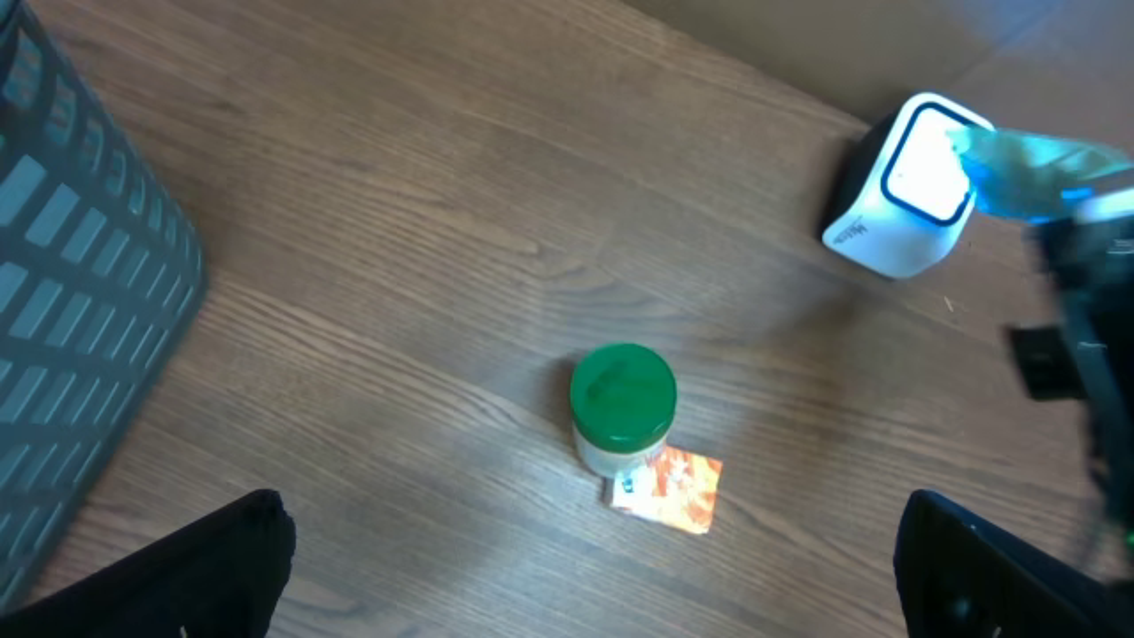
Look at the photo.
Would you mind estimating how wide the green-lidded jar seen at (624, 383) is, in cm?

6.1 cm

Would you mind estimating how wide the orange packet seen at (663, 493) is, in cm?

6.9 cm

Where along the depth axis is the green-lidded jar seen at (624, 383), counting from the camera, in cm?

35.5 cm

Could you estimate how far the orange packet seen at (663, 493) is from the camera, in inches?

15.9 in

